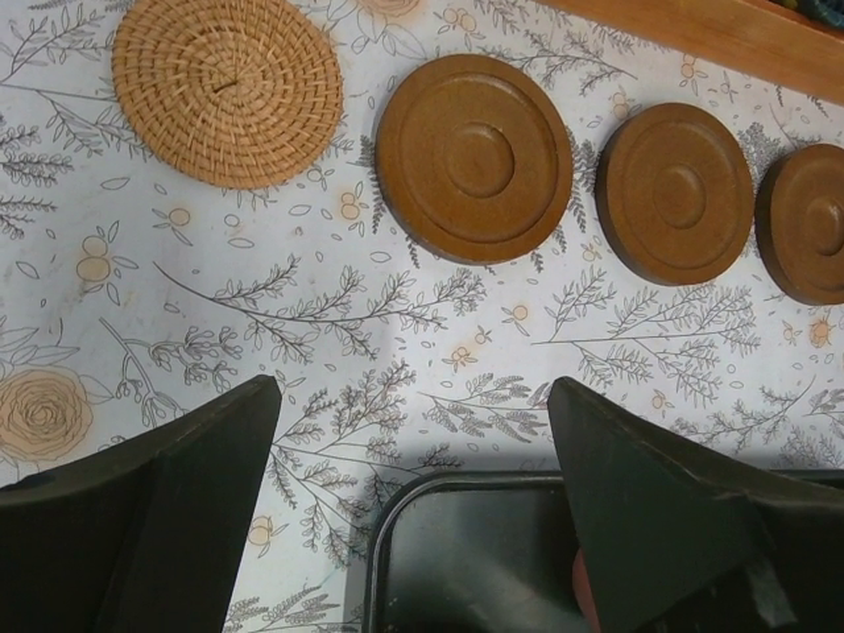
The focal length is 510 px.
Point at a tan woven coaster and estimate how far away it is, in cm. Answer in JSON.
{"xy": [230, 85], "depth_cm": 23.2}
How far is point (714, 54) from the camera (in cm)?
32.0
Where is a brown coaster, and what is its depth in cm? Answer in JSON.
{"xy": [472, 150], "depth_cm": 26.9}
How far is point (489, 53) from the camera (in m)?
0.28
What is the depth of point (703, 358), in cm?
32.1
